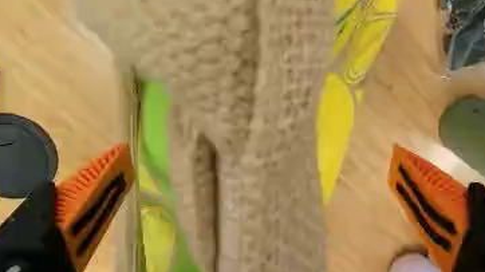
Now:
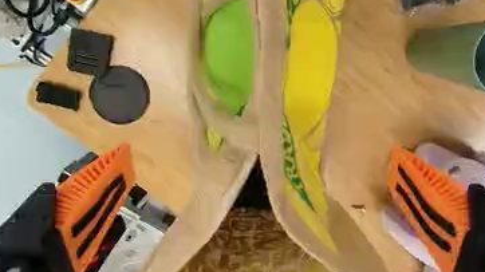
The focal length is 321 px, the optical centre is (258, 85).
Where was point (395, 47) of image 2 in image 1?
[428, 117]
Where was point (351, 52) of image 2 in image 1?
[366, 120]
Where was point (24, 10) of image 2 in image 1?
out of view
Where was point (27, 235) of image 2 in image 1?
on the gripper
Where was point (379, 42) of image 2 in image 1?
[407, 108]
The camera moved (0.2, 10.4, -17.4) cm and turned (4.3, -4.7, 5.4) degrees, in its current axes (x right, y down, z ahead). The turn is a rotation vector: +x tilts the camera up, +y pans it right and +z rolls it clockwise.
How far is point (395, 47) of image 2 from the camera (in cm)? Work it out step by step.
In image 1: (428, 117)
Lens distortion: small
Corrected for the turn = (428, 117) rotated by (-4.3, 4.7, -5.4) degrees = (469, 125)
Parallax in y = 125 - 47 = 78 px
Pixels from centre = 125 - 85 = 40 px
Depth = (focal length × move down - pixels from centre × move ahead) / parallax = (321 × 10.4 - 40 × (-17.4)) / 78 = (3338.4 - (-696)) / 78 = 4034.4 / 78 = 51.7 cm
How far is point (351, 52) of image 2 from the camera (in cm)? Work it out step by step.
In image 1: (366, 120)
Lens distortion: small
Corrected for the turn = (366, 120) rotated by (-4.3, 4.7, -5.4) degrees = (402, 134)
Parallax in y = 134 - 52 = 82 px
Pixels from centre = 134 - 85 = 49 px
Depth = (focal length × move down - pixels from centre × move ahead) / parallax = (321 × 10.4 - 49 × (-17.4)) / 82 = (3338.4 - (-852.6)) / 82 = 4191 / 82 = 51.1 cm
